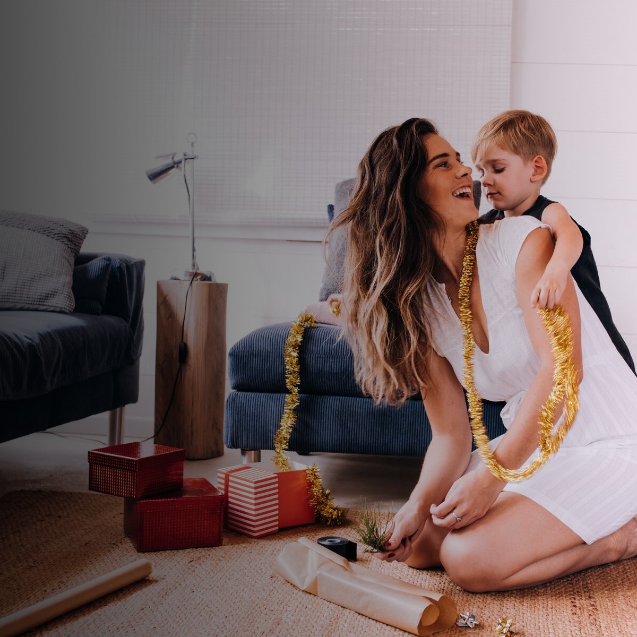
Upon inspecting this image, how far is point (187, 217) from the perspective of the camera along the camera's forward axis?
9.18 feet

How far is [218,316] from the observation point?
2344mm

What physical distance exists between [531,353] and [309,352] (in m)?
0.62

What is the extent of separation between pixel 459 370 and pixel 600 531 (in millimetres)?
405

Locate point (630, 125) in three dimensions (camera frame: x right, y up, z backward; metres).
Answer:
(1.26, 0.78, -2.58)

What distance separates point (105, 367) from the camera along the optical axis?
2.08 m

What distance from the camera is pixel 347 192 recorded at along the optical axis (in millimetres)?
2197

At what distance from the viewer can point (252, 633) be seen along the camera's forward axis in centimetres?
103

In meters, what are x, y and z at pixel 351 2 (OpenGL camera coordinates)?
(0.14, 1.31, -2.65)

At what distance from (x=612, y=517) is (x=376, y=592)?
47cm

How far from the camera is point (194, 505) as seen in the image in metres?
1.40

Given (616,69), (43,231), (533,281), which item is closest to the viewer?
(533,281)

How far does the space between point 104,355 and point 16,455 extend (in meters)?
0.55

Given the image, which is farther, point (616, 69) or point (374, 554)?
point (616, 69)

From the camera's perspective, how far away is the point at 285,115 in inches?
107

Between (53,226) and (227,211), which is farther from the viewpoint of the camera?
(227,211)

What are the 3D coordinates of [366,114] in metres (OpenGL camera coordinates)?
(0.20, 0.85, -2.68)

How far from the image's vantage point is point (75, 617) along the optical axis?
3.49 ft

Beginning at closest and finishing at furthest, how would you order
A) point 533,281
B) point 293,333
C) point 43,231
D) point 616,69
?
point 533,281 → point 293,333 → point 43,231 → point 616,69

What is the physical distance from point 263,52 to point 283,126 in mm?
318

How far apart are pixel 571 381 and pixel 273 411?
826 millimetres

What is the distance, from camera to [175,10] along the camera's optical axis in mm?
2736

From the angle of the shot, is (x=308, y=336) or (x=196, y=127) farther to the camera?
(x=196, y=127)
